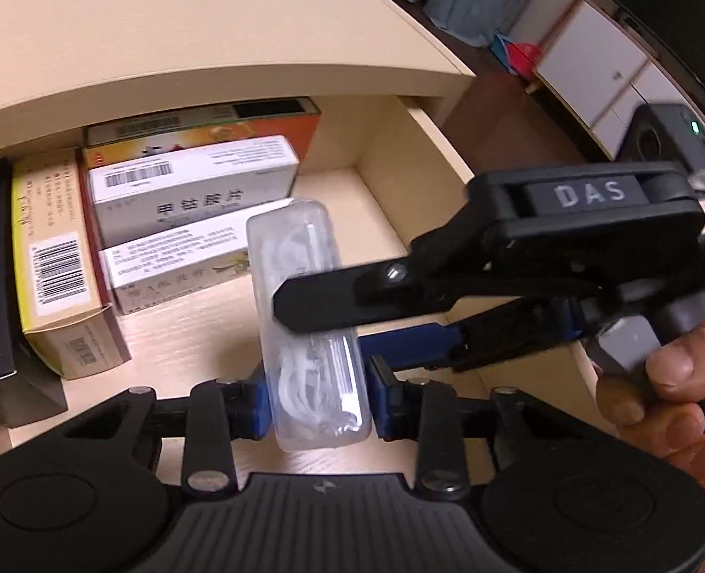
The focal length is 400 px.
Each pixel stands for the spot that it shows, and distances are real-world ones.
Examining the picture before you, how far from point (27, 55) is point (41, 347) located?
162 millimetres

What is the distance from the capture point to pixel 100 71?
144 millimetres

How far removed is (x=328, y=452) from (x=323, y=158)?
217 millimetres

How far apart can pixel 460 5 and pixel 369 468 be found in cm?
199.9

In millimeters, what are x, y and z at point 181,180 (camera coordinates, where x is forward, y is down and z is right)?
(192, -56, -90)

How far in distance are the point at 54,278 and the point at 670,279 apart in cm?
25.4

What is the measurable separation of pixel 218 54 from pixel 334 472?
23.8cm

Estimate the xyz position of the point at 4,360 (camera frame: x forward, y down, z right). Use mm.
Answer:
(114, 32, -140)

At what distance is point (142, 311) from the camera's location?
0.219 meters

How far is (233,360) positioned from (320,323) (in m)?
0.129

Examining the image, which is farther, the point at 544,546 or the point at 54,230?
the point at 54,230

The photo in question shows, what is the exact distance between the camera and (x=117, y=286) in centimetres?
18.7

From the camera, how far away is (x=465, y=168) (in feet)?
0.820

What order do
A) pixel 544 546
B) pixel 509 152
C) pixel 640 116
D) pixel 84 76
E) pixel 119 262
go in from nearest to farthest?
pixel 544 546 < pixel 640 116 < pixel 84 76 < pixel 119 262 < pixel 509 152

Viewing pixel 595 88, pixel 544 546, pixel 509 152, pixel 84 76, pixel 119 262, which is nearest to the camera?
pixel 544 546

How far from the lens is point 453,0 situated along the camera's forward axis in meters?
1.475

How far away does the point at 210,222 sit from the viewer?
22.2 cm

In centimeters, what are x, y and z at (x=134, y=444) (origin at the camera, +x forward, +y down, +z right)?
(6.6, 3.2, -4.2)

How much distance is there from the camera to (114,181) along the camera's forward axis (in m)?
0.177

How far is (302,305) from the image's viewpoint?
118 millimetres

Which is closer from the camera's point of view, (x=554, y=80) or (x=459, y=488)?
(x=459, y=488)

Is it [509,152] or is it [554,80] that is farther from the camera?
[554,80]

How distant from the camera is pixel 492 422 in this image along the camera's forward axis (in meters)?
0.088
